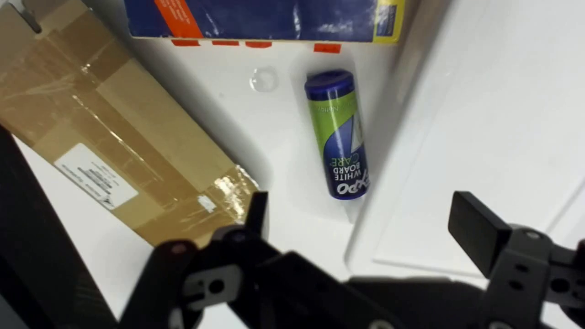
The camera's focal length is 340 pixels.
est. distance pixel (x=347, y=273) to pixel (x=280, y=50) (cm)	35.2
lens-to-blue bottle @ (x=338, y=136) distance (cm)	36.3
camera range to pixel (x=555, y=114) (cm)	26.2
